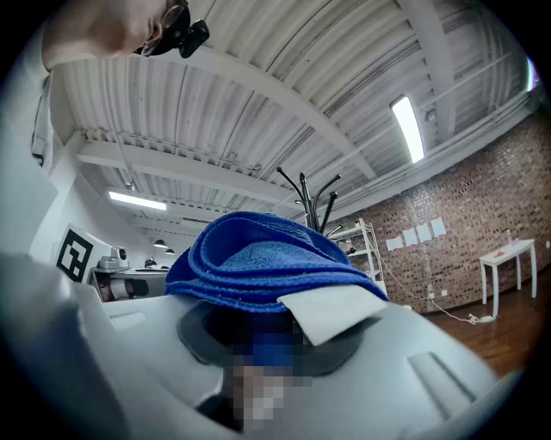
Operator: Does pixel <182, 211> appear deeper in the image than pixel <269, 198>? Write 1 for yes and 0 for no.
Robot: 1
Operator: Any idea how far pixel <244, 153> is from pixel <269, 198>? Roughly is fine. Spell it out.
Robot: Three feet
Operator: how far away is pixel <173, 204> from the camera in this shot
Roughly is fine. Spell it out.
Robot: Ten feet
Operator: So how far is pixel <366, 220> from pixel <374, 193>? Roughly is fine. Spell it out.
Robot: Two feet
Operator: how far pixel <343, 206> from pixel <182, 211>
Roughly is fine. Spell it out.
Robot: Thirteen feet
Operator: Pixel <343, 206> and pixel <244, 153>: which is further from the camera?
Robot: Pixel <343, 206>
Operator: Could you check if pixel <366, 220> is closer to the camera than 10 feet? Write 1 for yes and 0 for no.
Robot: 1
